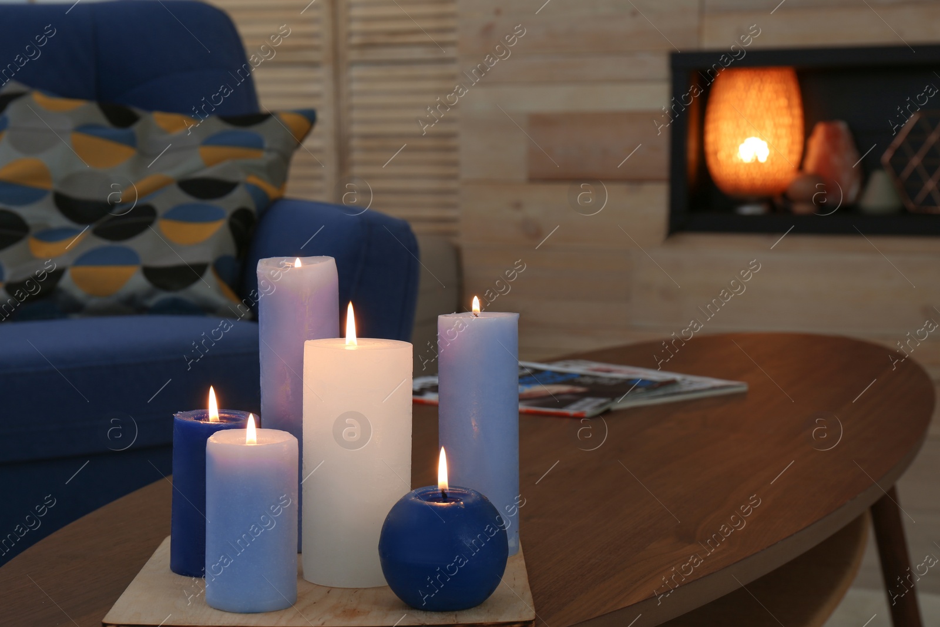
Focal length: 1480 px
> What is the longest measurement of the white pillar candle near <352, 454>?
Approximately 0.19 m
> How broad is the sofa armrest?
Approximately 0.16 m
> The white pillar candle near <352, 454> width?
Approximately 0.07 m
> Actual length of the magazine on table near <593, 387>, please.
Approximately 0.36 m
